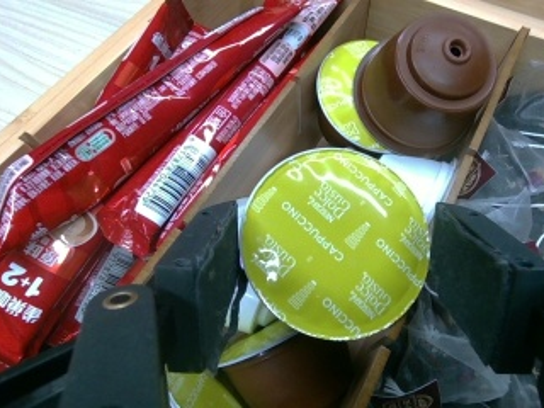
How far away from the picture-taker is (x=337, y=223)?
0.087 m

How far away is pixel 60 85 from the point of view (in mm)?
147

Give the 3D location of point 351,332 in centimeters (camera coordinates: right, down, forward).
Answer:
(1.8, 3.0, 8.4)

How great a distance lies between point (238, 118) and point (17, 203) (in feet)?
0.247

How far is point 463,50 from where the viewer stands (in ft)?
0.385

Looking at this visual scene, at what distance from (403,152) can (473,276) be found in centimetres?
7.8

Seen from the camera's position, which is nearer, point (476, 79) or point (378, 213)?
point (378, 213)

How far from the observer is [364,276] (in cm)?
8.4

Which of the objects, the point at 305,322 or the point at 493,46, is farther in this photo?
the point at 493,46

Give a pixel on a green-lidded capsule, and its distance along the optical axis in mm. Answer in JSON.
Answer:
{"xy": [335, 242], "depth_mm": 86}

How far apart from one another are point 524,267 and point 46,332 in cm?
15.0

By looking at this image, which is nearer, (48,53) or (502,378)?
(502,378)

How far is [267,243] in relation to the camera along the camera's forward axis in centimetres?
8.9

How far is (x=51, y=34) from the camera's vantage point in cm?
27.6

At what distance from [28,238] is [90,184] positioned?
0.080 feet

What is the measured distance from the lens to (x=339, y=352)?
0.392ft

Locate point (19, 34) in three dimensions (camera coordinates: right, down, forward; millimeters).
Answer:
(-179, -121, 278)

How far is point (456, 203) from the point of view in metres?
0.128
